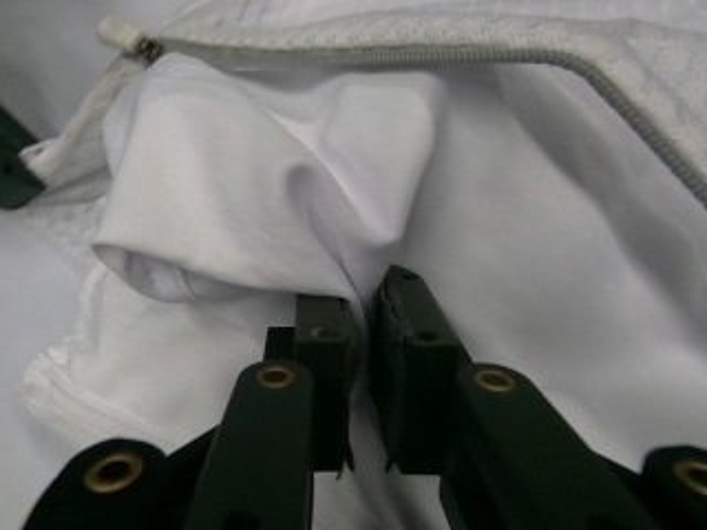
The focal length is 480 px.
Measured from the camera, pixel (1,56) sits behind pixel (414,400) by 13 cm.
